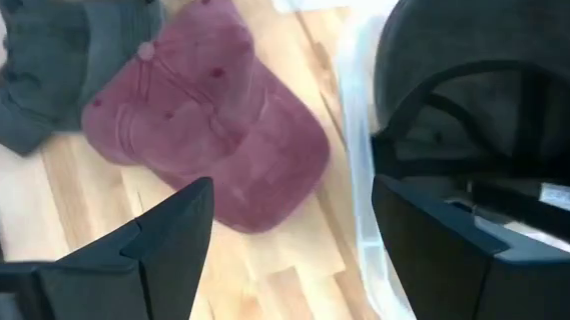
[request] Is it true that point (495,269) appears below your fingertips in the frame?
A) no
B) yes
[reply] B
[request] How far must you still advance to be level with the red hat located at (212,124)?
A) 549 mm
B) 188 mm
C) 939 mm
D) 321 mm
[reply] B
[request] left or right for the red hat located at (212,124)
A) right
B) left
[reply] B
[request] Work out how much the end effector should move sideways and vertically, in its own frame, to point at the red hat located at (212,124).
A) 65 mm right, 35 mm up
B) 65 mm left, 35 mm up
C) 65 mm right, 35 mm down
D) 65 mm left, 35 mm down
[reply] D
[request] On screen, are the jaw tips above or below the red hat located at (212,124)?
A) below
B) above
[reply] A
